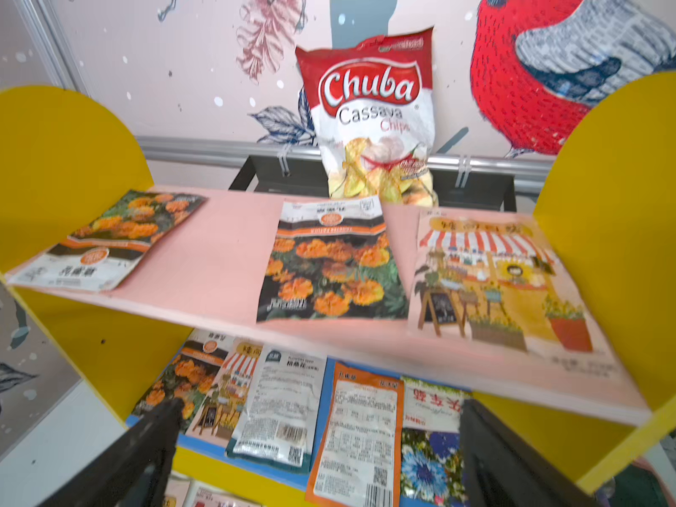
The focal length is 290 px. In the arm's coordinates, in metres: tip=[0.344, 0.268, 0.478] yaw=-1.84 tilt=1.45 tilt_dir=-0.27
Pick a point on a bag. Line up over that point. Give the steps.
Bag: at (369, 83)
Spot straight below the gripper: (320, 487)
Offset right in the image ≈ 0.066 m
Offset up in the image ≈ 0.359 m
Image right, in the arm's axes = (cos(yaw), sin(yaw)) = (cos(-1.84), sin(-1.84)) = (-0.266, -0.964)
Image up, in the arm's axes = (-sin(yaw), cos(yaw)) = (0.964, -0.266)
Move = offset right × image right + offset up × image up = 0.066 × (-0.266, -0.964) + 0.359 × (0.964, -0.266) = (0.329, -0.159) m
New position = tip + move = (0.344, 0.268) + (0.329, -0.159) = (0.673, 0.109) m
Distance to move = √(0.329² + (-0.159)²) = 0.365 m
Already lined up (within 0.02 m)? 0.365 ≥ 0.02, so no
